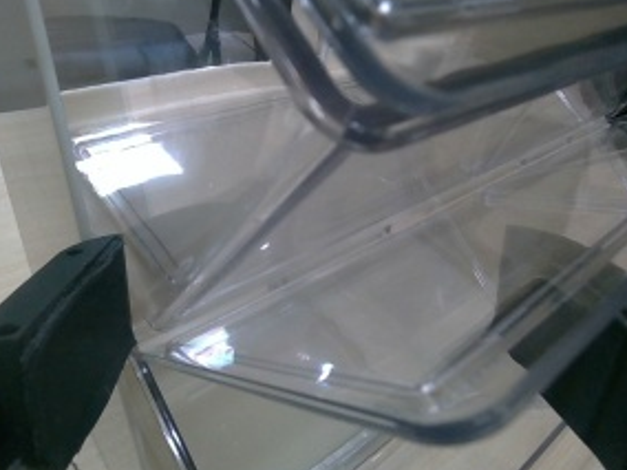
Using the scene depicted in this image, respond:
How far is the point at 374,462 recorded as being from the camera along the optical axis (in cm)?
22.3

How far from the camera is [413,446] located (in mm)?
234

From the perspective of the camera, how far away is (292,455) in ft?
0.713

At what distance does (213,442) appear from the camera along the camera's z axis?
214mm

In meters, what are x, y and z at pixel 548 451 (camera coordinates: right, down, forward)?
(0.116, 0.107, 0.249)

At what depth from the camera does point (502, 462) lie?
239 millimetres

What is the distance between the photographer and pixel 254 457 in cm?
21.3

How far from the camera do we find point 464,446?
23.9 centimetres

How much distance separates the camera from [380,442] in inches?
9.09

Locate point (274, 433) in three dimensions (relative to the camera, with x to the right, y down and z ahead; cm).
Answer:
(-1.8, 9.3, 22.3)

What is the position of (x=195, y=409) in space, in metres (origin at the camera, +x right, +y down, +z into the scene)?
(-0.056, 0.083, 0.224)

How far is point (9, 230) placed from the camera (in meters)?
0.285
